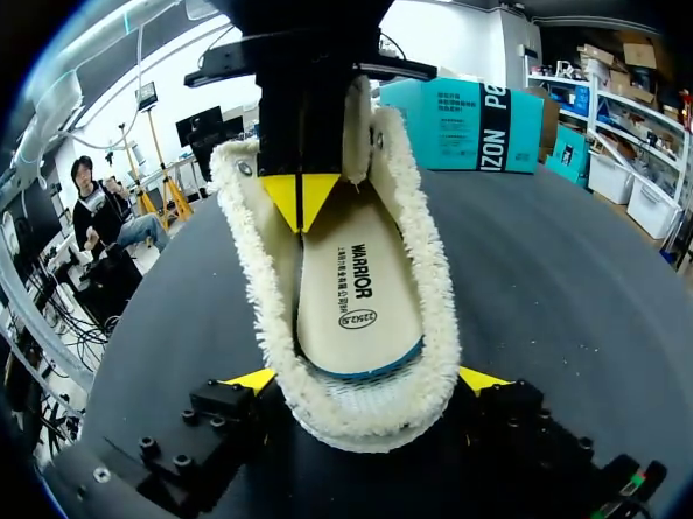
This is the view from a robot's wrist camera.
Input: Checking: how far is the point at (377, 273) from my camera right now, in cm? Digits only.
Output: 11.4
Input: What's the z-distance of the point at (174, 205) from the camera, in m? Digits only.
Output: 2.778
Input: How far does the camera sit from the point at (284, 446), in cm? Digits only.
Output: 8.2
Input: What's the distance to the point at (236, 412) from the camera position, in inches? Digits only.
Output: 2.4
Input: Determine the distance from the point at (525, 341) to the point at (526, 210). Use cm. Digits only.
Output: 18.6
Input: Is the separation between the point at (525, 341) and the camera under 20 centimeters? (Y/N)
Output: Y
